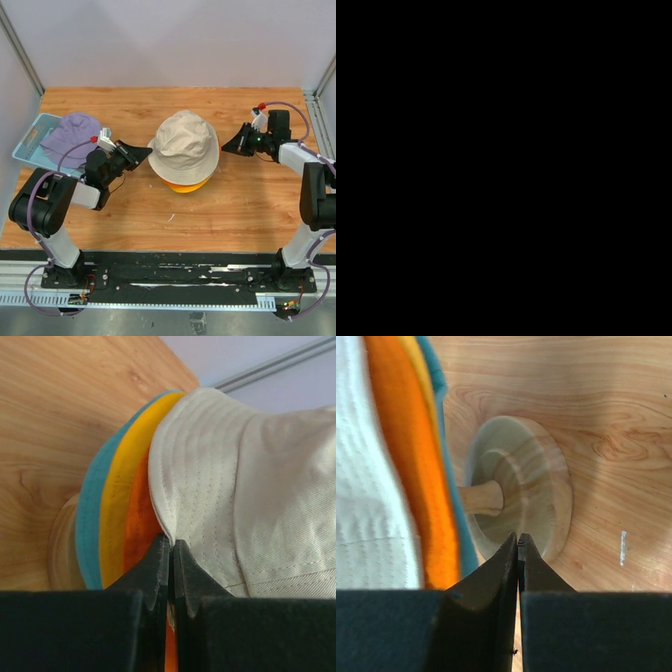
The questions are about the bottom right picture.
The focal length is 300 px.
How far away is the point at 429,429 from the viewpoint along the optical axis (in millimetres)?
135

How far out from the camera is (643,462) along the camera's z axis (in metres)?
0.190

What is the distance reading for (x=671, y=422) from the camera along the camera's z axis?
0.566 ft

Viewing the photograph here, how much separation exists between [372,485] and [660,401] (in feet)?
0.552

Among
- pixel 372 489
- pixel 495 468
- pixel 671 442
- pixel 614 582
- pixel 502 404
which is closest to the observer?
pixel 372 489

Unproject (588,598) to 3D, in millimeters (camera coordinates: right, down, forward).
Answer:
(10, 11, 33)

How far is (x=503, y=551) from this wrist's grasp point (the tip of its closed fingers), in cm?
3.5

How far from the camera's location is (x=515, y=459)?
10.19 inches

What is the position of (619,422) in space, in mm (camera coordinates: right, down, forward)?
(81, -57, 201)

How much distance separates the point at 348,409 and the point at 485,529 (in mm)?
178

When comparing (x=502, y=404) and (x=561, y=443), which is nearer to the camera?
(x=561, y=443)

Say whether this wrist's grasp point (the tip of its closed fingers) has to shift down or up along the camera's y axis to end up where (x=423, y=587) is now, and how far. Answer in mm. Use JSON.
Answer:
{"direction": "down", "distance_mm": 21}

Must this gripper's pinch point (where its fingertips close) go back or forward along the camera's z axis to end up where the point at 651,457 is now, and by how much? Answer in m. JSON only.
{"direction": "forward", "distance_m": 0.037}

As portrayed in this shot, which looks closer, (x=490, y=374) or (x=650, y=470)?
(x=650, y=470)

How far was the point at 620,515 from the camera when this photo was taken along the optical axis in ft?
0.686

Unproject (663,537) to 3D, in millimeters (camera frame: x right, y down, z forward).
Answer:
(103, 21, 185)

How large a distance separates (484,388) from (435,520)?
9.33 inches

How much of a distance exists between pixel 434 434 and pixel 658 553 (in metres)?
0.155

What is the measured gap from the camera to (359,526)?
139 mm

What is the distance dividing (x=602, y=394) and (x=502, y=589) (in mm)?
180

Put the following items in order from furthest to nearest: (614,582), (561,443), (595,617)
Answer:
(561,443) → (614,582) → (595,617)

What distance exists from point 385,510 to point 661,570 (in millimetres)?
168

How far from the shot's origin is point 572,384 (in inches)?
9.17

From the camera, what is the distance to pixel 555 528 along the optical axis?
241 millimetres

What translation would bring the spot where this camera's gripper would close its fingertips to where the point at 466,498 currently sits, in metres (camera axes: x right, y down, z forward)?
(-0.040, -0.023, 0.115)

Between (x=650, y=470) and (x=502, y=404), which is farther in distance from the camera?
(x=502, y=404)

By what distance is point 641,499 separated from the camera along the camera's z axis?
194 millimetres
